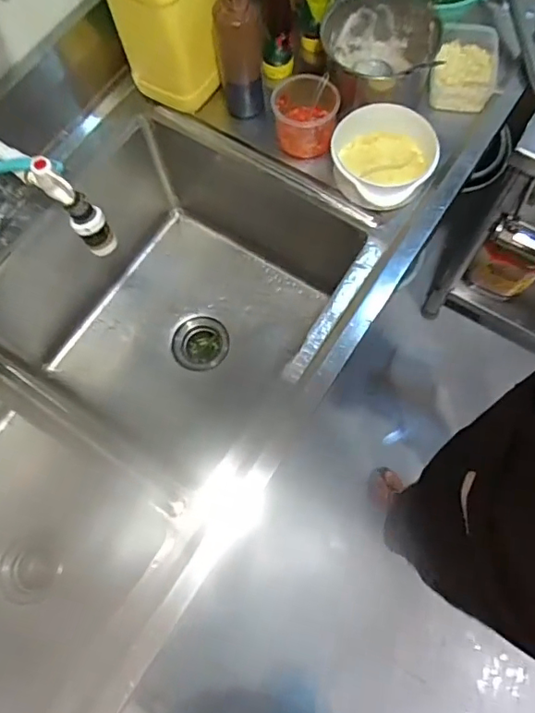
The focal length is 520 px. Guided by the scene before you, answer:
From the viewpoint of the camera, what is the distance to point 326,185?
79.9 cm

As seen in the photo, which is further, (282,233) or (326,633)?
(326,633)

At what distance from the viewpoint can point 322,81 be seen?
775mm

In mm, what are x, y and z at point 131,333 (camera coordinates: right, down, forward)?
(-268, -46, 1035)

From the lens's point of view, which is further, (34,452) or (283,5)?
(34,452)

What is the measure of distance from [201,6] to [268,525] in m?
1.149

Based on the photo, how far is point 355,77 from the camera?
28.81 inches

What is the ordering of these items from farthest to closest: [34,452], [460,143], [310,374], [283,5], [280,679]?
[280,679]
[34,452]
[460,143]
[283,5]
[310,374]

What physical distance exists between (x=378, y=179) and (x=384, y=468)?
2.879ft

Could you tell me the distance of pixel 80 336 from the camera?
3.487ft

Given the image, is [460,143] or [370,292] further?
[460,143]

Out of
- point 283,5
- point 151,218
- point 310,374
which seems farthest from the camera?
point 151,218

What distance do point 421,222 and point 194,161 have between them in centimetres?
40.2

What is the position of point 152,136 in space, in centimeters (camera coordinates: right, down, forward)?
(-19.5, -37.7, 88.5)

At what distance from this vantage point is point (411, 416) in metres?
1.505

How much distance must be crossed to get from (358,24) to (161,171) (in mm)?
423

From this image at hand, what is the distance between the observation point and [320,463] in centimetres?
140.2

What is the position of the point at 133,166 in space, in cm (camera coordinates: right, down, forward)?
(-26.1, -37.2, 101.6)

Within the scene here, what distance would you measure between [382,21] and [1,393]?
2.682 ft

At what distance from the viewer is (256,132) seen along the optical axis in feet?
2.788

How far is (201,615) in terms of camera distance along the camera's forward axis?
4.214 feet

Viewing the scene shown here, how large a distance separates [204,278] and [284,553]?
76.0 cm

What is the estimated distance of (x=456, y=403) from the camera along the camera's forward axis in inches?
60.57
